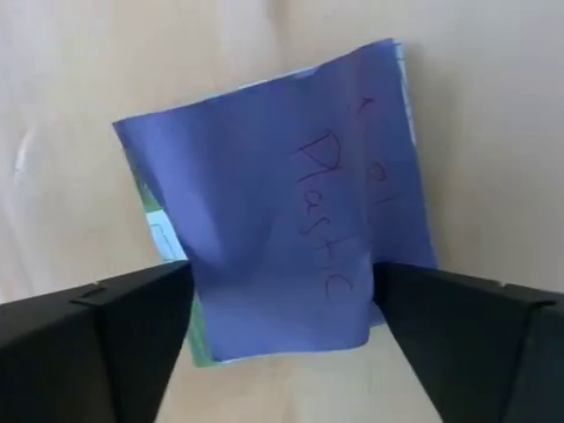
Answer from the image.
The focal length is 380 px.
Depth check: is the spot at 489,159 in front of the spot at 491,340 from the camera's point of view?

No

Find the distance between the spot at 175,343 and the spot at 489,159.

8.7 cm

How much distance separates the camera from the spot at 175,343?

8.6 cm

